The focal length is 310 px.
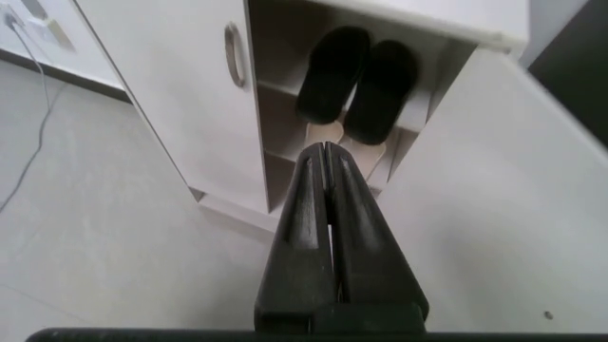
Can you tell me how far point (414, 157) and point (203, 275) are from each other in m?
0.83

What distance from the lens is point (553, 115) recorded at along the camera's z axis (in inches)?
10.88

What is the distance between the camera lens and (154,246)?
107.2 cm

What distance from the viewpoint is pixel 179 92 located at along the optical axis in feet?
1.85

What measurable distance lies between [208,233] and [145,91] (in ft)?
2.06

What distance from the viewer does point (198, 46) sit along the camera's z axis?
1.483ft

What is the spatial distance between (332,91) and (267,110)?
1.007 feet

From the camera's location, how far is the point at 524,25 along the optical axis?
311 millimetres

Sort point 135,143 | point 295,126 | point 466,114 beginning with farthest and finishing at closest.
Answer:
point 135,143 > point 295,126 > point 466,114

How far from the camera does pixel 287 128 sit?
819 mm

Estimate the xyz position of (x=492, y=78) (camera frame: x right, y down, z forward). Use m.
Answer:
(0.197, -0.095, 0.323)

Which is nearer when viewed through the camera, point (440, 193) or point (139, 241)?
point (440, 193)

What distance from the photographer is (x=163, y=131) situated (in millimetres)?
722

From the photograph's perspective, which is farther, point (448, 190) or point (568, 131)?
point (448, 190)

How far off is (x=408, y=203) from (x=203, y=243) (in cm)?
77.9

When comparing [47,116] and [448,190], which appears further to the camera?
[47,116]

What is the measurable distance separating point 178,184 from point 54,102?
2.284 ft

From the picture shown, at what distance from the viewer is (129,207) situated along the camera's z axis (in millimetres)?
1129

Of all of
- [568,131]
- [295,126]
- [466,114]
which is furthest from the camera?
[295,126]

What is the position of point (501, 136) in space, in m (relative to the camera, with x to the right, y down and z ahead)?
(0.214, -0.036, 0.334)

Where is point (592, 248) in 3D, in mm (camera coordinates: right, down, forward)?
(263, 72, 282)

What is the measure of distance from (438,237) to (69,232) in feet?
3.90

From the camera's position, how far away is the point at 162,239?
1083mm
